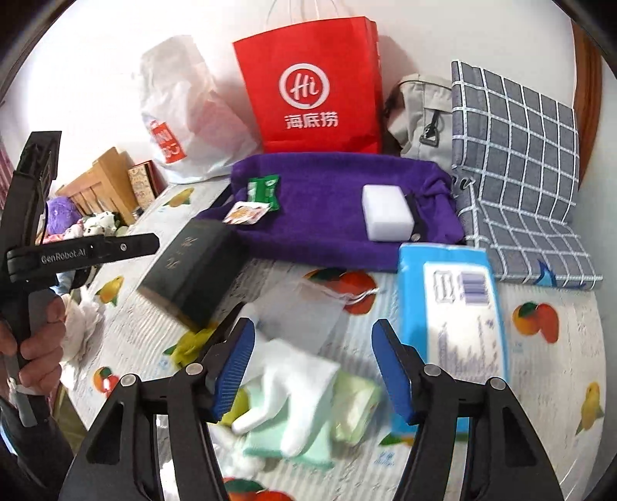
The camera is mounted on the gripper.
Input: what depth is the green packet at (264, 190) at
Output: That's 37.1 centimeters.
Input: is the camera less than 10 centimeters away from the dark green book at (191, 265)
Answer yes or no.
Output: no
Input: Quick one: depth of the white sponge at (387, 217)?
Output: Close to 25.1 centimeters.
Input: How distant is the spot at (332, 409) from the orange-print sachet at (245, 213)?
Output: About 26.5 centimeters apart.
Input: Which is the far one, the purple towel at (331, 215) or the blue tissue pack at (451, 315)?
Output: The farther one is the purple towel.
Input: What's the depth to the orange-print sachet at (245, 213)?
Output: Somewhere near 31.6 centimeters.
